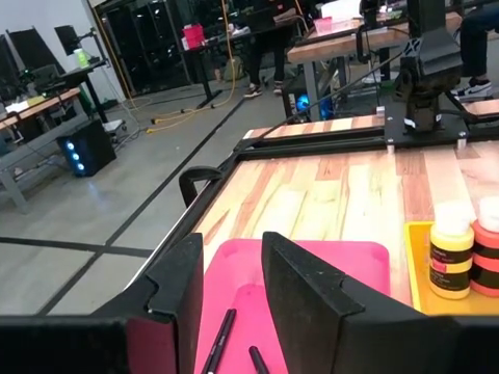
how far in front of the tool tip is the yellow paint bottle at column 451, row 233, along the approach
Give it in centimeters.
17.7 cm
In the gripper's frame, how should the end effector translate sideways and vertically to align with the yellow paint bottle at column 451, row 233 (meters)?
0.214 m right, 0.086 m down
